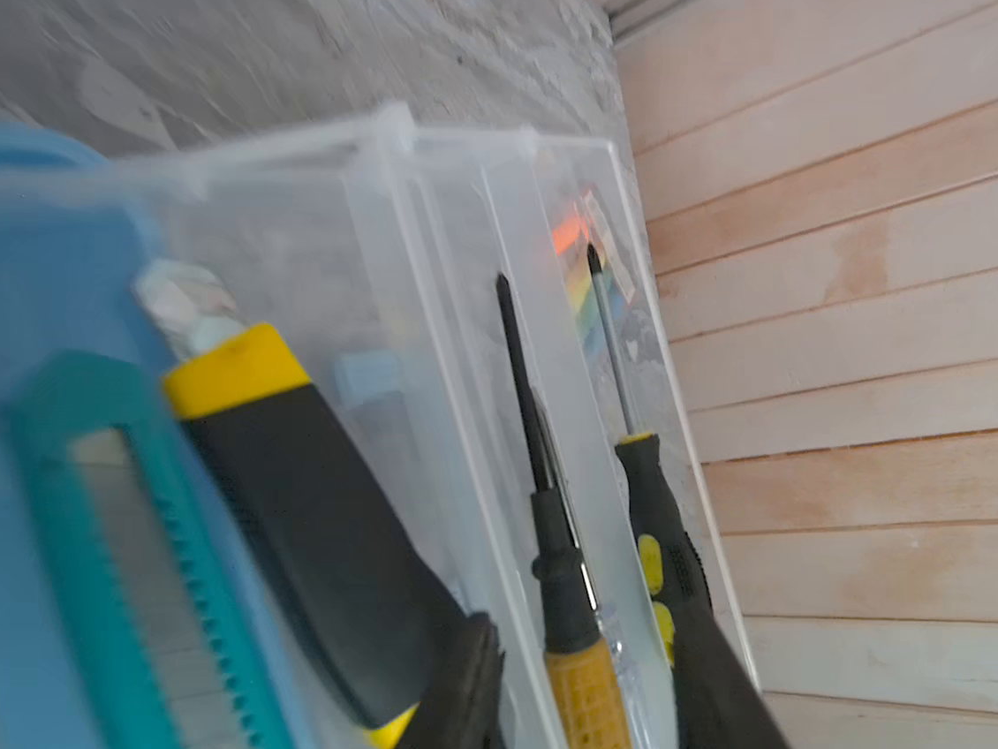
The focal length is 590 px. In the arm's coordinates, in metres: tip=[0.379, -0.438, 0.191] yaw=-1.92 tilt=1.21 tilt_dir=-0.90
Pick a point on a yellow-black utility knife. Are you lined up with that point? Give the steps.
Yellow-black utility knife: at (305, 516)
Going straight down, the gripper lands at: (264, 638)
Offset right in the picture ≈ 0.001 m
Offset up in the picture ≈ 0.026 m
Picture right, in the arm's axes = (cos(yaw), sin(yaw)) = (cos(-1.92), sin(-1.92)) = (-0.342, -0.940)
Picture up, in the arm's axes = (-sin(yaw), cos(yaw)) = (0.940, -0.342)
Move = offset right * picture right + offset up * picture up = 0.001 * (-0.342, -0.940) + 0.026 * (0.940, -0.342) = (0.024, -0.010) m
Goal = tip + move = (0.379, -0.438) + (0.024, -0.010) = (0.403, -0.448) m
Length of the move = sqrt(0.024^2 + (-0.010)^2) = 0.026 m
Lined up (within 0.02 m)? 0.026 >= 0.02, so no
